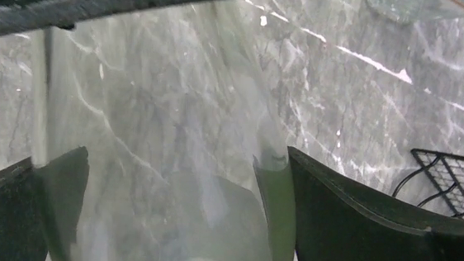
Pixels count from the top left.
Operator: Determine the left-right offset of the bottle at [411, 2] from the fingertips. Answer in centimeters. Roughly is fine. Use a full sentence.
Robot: Measured sideways from the fingers, the position of the bottle at [411, 2] is 19 cm to the right.
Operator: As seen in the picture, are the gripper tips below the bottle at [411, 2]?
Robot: Yes.
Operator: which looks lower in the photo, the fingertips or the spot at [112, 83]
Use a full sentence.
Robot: In the photo, the fingertips appear lower than the spot at [112, 83].
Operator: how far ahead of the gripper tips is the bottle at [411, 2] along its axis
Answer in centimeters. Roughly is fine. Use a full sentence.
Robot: Along where the gripper points, the separation between its tips and the bottle at [411, 2] is 17 cm.
